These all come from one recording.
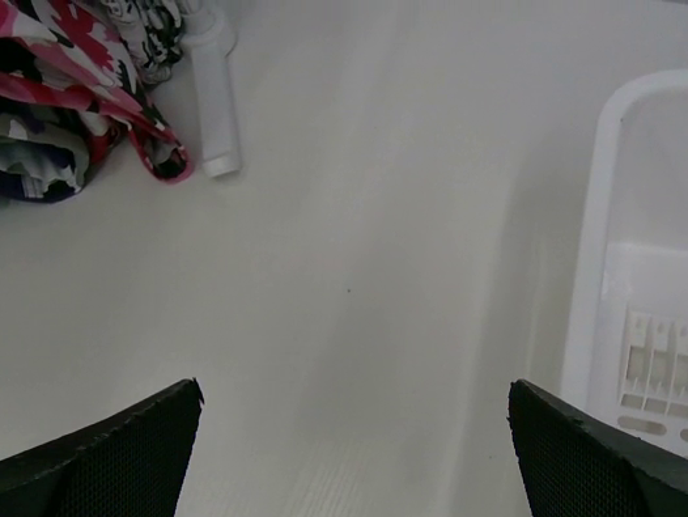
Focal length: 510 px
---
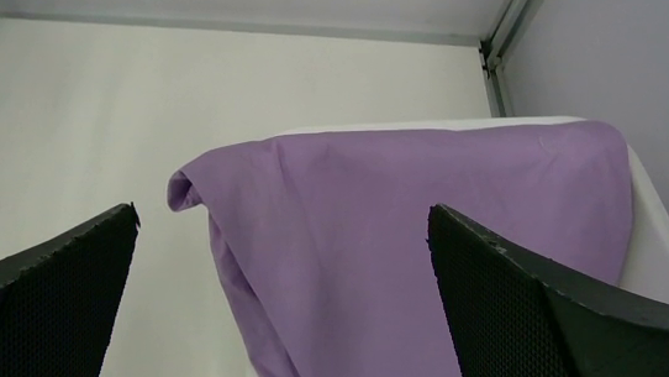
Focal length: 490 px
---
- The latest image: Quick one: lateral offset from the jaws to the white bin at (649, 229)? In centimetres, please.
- Should be 24.1 cm right.
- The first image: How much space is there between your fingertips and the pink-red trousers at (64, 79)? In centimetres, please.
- 37.2 cm in a straight line.
